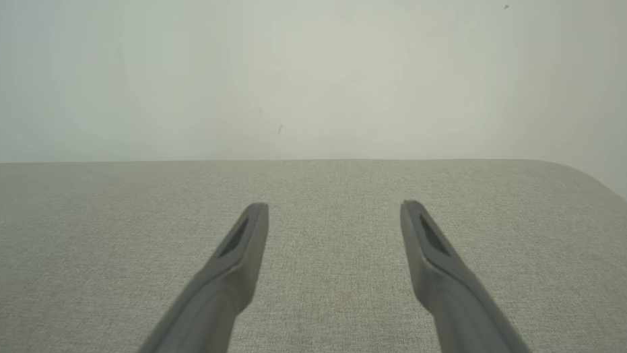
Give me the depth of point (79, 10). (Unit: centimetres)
61.6
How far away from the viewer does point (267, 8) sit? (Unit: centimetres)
57.8
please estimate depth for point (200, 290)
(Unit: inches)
3.0
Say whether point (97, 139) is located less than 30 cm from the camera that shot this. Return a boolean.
false
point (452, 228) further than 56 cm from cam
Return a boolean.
false
